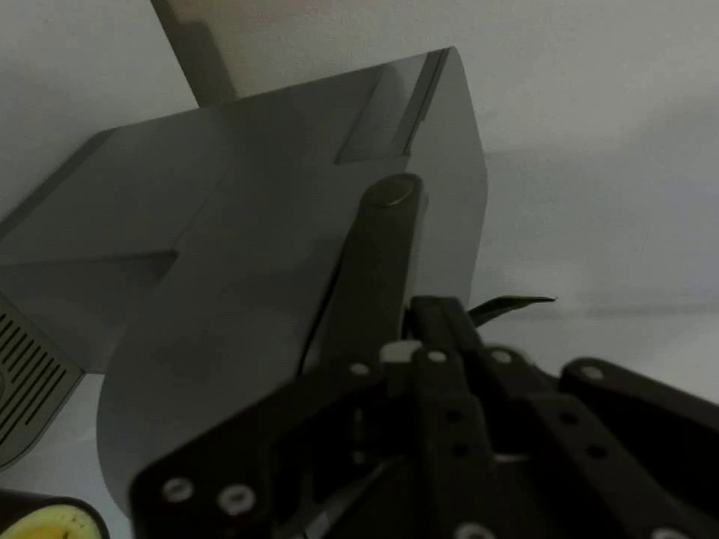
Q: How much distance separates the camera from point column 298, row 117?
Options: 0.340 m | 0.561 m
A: 0.340 m
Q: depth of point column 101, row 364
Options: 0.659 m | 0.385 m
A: 0.385 m
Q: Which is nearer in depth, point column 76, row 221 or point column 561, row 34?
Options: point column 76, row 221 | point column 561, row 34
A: point column 76, row 221
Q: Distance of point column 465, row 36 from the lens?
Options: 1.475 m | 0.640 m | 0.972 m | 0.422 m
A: 0.640 m
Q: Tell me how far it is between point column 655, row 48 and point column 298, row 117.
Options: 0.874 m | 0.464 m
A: 0.464 m
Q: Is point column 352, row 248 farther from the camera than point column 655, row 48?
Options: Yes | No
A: No
